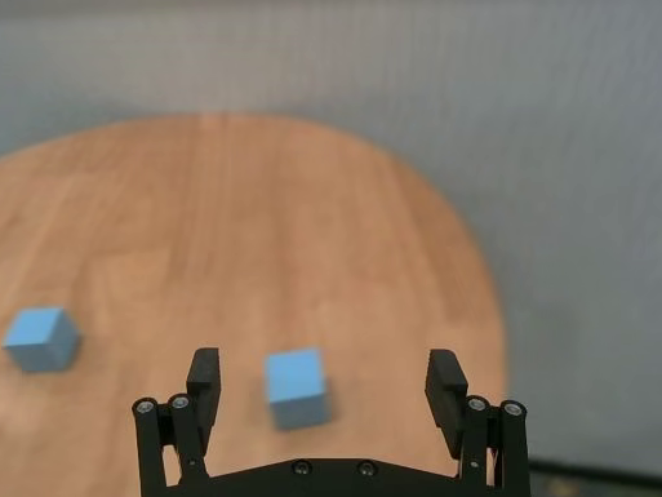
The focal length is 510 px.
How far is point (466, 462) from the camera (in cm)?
12.1
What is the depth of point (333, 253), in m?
0.390
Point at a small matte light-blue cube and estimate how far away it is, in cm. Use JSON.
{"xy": [41, 338], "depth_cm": 31.9}
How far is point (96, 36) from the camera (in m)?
0.572
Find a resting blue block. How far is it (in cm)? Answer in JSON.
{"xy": [297, 394], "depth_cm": 26.7}
